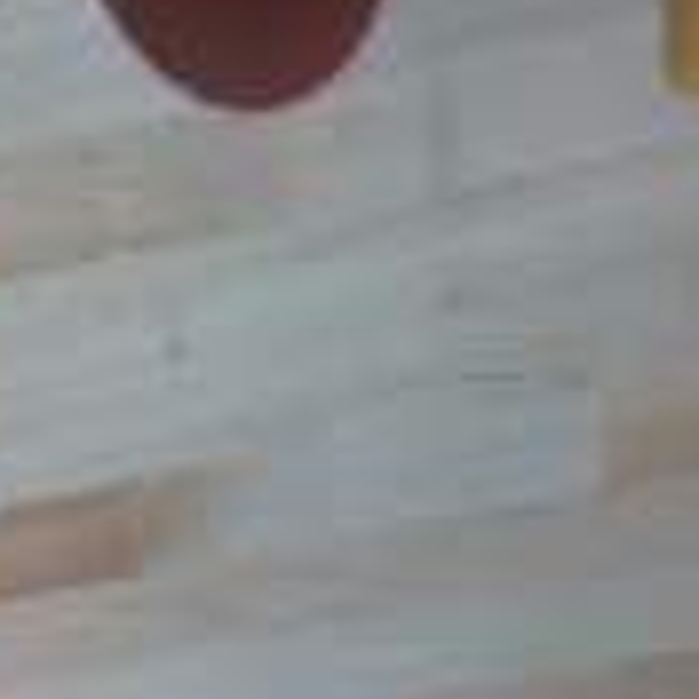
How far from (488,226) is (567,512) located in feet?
0.340

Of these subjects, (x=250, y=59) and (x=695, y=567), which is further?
(x=695, y=567)

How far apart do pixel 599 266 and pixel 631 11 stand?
7.0 centimetres

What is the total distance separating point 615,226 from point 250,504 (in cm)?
16.6

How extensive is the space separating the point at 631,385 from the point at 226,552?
17.1 centimetres

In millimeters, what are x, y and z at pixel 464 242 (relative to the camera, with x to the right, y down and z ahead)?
(42, -29, 352)

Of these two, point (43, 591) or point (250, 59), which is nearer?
point (250, 59)

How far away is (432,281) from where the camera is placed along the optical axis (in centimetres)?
35.9

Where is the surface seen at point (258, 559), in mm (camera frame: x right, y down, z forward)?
(-38, 65, 410)

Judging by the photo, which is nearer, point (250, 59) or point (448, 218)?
point (250, 59)

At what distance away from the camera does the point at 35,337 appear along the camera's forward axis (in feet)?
1.224

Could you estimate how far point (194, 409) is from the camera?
38.2 cm

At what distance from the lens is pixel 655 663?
42.6 centimetres

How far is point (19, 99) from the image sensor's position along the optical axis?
0.338 m

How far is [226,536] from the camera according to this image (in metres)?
0.406

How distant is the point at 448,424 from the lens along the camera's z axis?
15.03 inches

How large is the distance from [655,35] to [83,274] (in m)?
0.210

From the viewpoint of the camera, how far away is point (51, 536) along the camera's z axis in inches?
16.02

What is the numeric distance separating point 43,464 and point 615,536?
0.758 ft

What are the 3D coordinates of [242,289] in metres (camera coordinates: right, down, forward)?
(-0.039, -0.016, 0.362)

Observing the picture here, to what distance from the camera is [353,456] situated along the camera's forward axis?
39.0 cm
